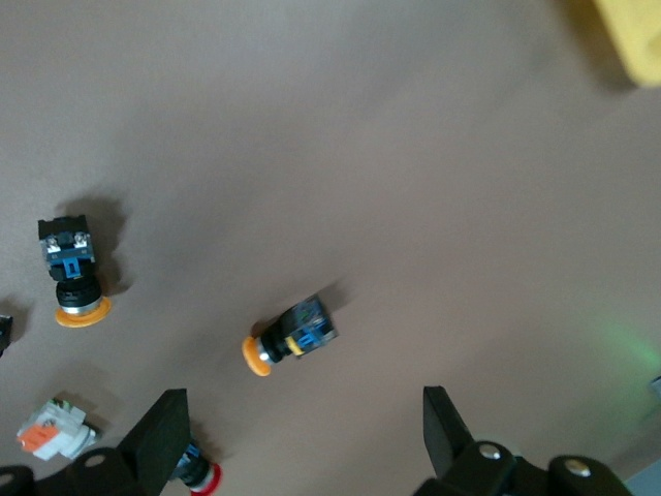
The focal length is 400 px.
- Relative to my fingertips, how far to the side is the orange-yellow cap at [258, 366]?
- Roughly 5.3 cm left for the orange-yellow cap at [258, 366].
- Give the along-axis distance from the fingertip plane to the orange-yellow cap at [258, 366].
- About 18.1 cm along the axis.
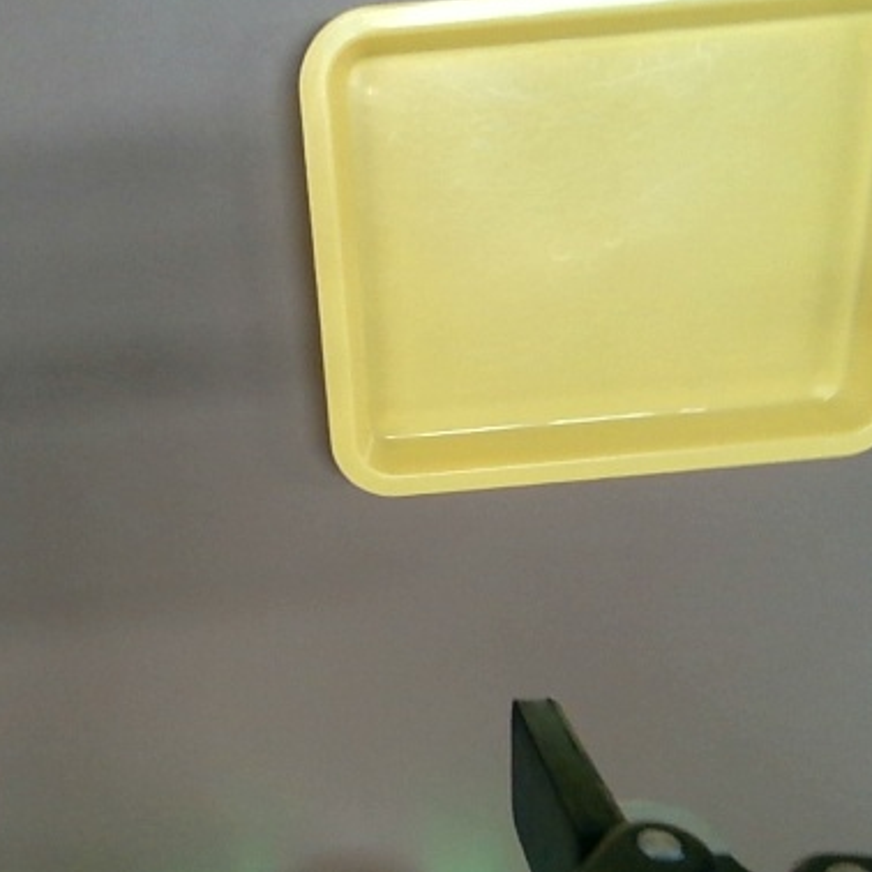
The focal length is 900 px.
- Relative to my fingertips, how far to the side is the yellow tray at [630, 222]?
- Roughly 19.0 cm right for the yellow tray.
- Give the along-axis distance from the fingertip plane to the yellow tray.
- About 33.9 cm along the axis.
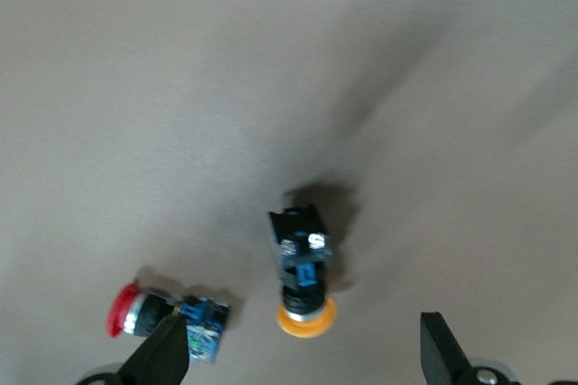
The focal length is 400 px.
- Give the along-axis distance from the fingertip plane to the orange-yellow cap.
- About 8.2 cm along the axis.
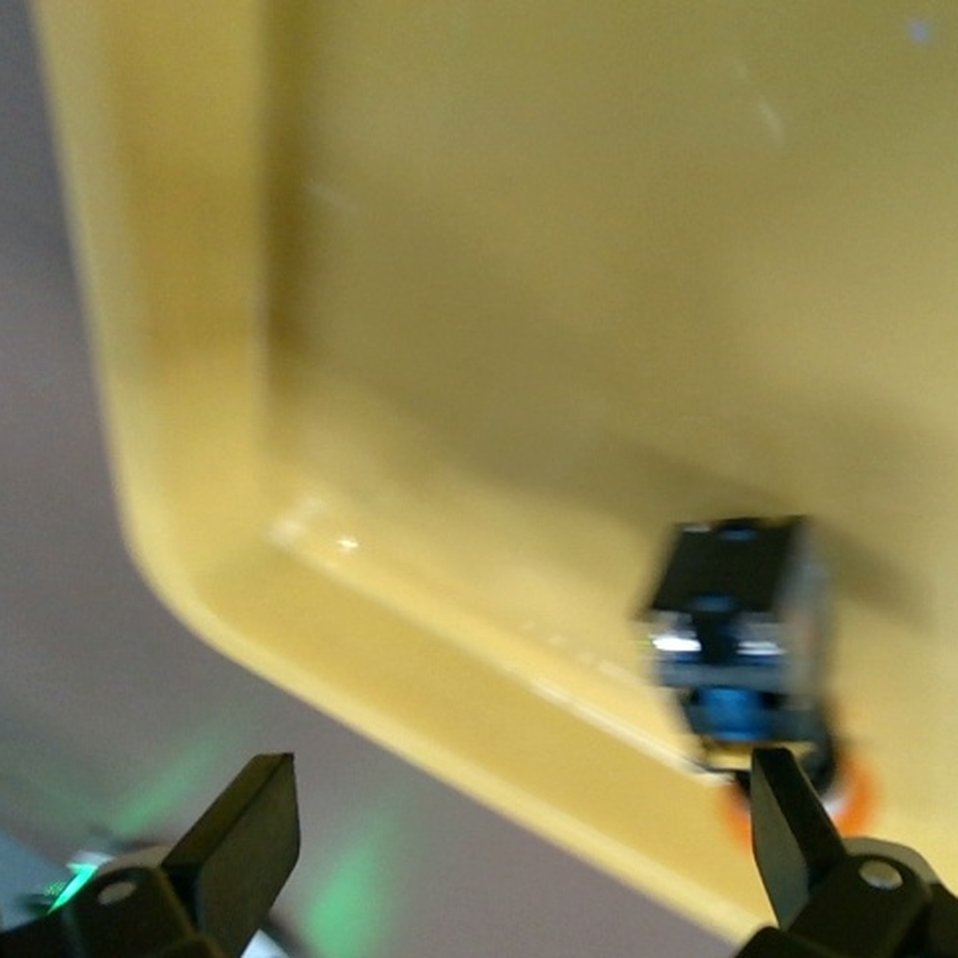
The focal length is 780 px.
- Give the along-axis distance from the fingertip plane to the yellow tray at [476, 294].
- About 1.5 cm along the axis.
